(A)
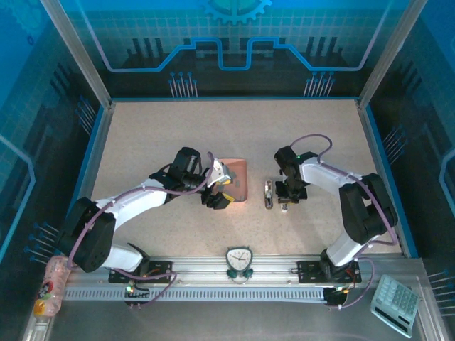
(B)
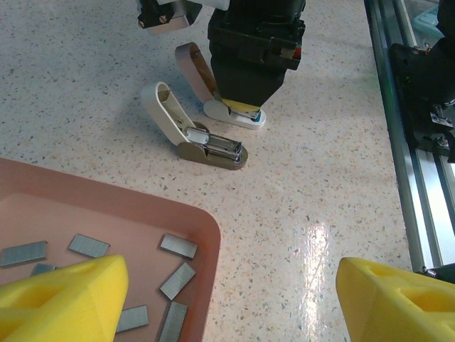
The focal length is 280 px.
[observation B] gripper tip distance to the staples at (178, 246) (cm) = 12.9
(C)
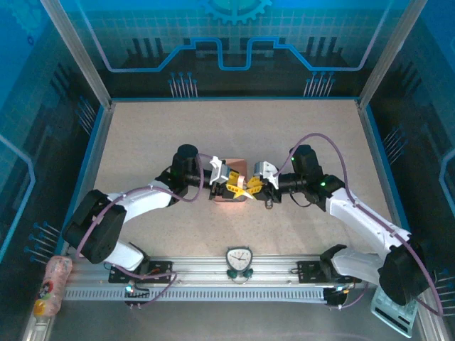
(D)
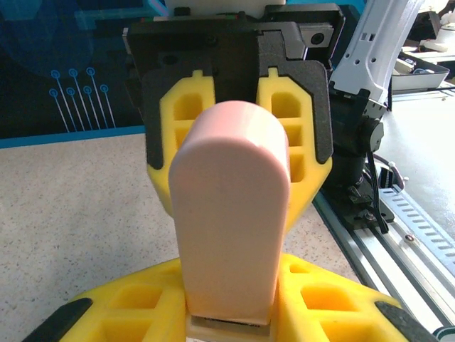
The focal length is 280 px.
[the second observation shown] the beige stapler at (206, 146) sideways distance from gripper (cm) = left by 2.3
